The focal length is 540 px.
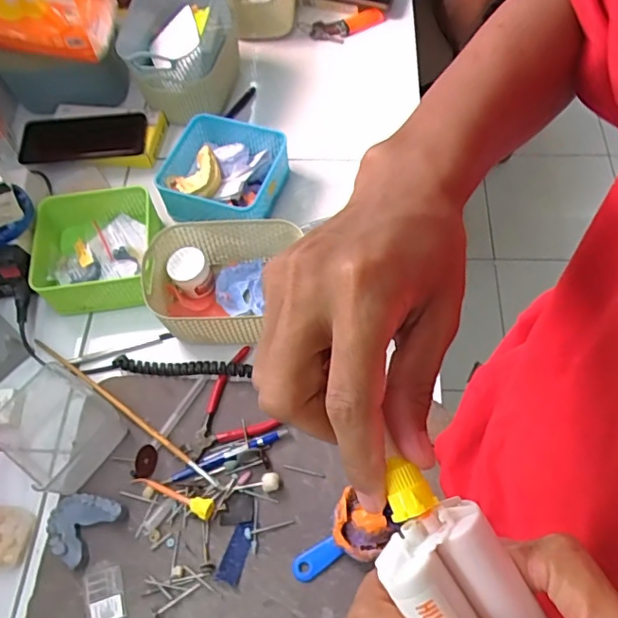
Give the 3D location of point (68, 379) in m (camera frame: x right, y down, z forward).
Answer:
(-0.249, 0.073, 0.563)

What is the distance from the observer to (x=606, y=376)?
28.7 centimetres

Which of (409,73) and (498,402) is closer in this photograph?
(498,402)

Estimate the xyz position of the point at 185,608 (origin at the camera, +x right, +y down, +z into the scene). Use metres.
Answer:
(-0.110, 0.266, 0.482)

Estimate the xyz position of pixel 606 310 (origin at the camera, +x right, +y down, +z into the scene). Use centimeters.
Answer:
(16.3, 0.1, 29.7)

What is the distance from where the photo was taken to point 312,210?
0.679 meters

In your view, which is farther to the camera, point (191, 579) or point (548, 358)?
point (191, 579)

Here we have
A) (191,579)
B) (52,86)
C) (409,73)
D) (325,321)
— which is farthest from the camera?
(409,73)

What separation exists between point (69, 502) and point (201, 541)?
0.129m

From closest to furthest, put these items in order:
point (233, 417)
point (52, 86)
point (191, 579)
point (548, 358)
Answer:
point (548, 358) < point (191, 579) < point (233, 417) < point (52, 86)

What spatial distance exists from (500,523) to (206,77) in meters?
0.607

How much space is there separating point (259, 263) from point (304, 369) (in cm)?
44.5

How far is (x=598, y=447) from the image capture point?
282 mm

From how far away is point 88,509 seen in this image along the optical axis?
505 millimetres

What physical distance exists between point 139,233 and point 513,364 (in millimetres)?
456

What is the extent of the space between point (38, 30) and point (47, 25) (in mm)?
12

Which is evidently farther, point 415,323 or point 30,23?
point 30,23

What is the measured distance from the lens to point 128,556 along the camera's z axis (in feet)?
1.643

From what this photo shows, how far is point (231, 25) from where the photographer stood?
74.3cm

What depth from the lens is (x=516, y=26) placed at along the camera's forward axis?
1.041 feet

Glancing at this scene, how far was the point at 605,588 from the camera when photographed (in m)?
0.185

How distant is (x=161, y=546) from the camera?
0.505 m

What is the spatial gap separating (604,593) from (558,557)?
0.054 ft
